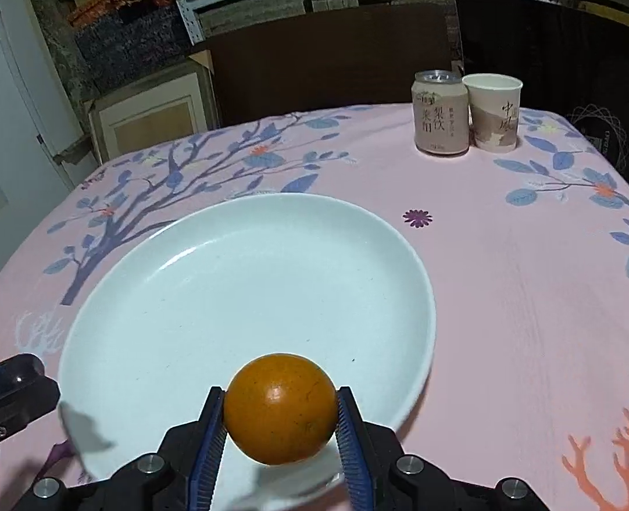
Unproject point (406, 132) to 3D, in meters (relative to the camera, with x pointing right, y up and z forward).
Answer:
(0.120, 0.161, 0.437)

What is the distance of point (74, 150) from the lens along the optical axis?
131.3 cm

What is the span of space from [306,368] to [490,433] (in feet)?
0.406

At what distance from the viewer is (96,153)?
1.359 m

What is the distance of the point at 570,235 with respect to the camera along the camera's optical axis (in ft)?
0.828

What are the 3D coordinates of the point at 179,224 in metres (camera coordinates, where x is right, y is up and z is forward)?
(-0.119, 0.030, 0.302)

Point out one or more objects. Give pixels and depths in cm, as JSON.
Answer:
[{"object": "drink can", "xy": [441, 111], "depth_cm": 34.9}, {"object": "pink deer tablecloth", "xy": [571, 318], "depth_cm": 19.7}, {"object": "paper cup", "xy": [493, 111], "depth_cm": 34.1}, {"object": "orange fruit", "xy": [280, 415], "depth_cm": 9.9}]

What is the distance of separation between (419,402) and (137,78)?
5.275 feet

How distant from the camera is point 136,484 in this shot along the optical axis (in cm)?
5.9

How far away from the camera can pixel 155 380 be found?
0.705 feet

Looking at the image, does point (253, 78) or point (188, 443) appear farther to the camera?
point (253, 78)

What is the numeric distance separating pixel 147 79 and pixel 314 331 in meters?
1.400

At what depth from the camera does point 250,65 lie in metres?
1.146

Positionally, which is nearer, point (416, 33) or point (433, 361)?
point (433, 361)

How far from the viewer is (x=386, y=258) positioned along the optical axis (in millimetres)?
240

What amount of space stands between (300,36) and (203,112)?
45.0 cm

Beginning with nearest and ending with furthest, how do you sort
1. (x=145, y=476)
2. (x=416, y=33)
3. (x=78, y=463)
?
(x=145, y=476) < (x=78, y=463) < (x=416, y=33)

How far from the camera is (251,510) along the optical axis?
0.119 metres
